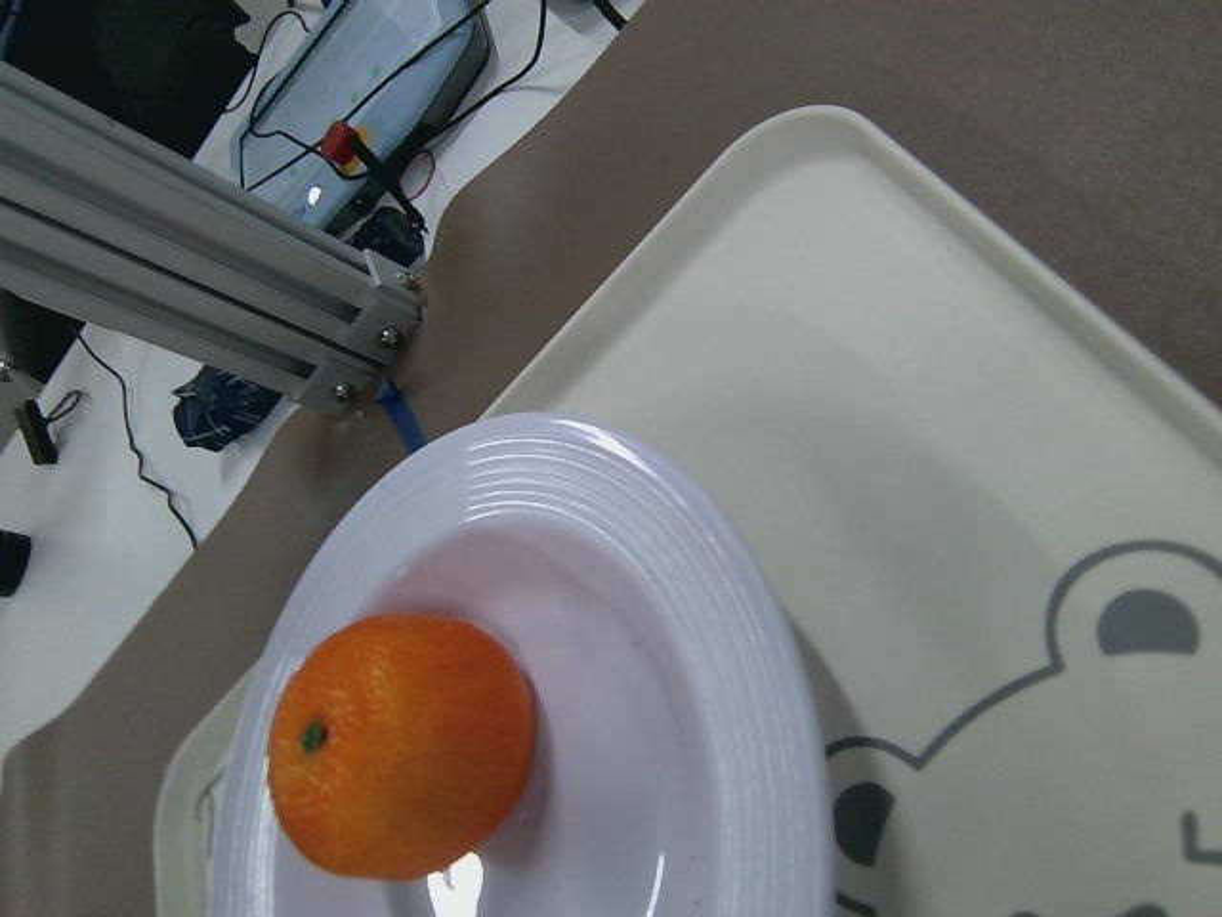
How wide do my fingers need to spread to hold the orange at (401, 744), in m? Answer: roughly 0.06 meters
